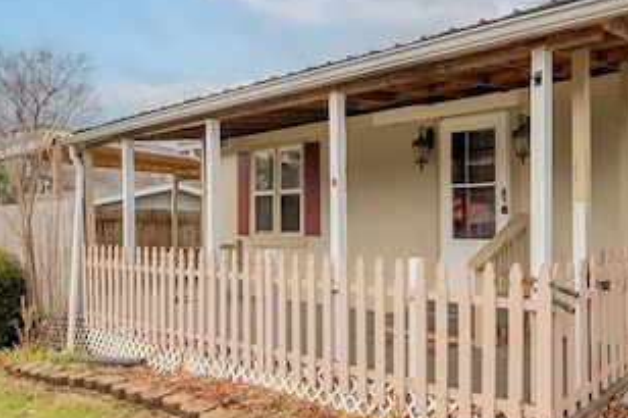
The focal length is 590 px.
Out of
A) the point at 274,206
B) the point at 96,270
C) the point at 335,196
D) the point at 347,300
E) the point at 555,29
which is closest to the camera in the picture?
the point at 555,29

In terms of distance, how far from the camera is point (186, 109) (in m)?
6.48

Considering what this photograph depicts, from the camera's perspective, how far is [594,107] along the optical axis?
17.2ft

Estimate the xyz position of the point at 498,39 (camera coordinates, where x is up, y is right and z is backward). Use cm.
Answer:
(108, 117, -361)

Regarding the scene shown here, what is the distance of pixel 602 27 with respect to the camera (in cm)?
330

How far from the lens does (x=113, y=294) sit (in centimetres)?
708

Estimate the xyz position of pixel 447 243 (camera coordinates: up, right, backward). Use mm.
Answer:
(-386, 1509, -6447)

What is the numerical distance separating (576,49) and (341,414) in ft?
9.69

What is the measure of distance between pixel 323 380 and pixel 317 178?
4.13 meters

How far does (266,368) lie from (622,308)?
282 cm

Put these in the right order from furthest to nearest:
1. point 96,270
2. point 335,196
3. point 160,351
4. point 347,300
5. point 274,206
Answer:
point 274,206 > point 96,270 > point 160,351 > point 335,196 > point 347,300

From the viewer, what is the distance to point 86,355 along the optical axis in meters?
6.96

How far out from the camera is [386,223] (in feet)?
23.8

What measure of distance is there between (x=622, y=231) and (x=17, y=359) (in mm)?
6863

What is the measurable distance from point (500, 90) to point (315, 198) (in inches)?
124

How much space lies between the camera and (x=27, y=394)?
20.8ft

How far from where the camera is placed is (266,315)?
4.86 m

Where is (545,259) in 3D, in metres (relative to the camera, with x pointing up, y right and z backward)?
(-0.31, 1.39, -3.34)

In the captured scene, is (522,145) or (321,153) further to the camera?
(321,153)

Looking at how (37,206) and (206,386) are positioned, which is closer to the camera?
(206,386)

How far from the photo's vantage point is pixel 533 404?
10.2 ft

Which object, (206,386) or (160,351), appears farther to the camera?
(160,351)

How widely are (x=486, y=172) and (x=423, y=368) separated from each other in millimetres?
3143
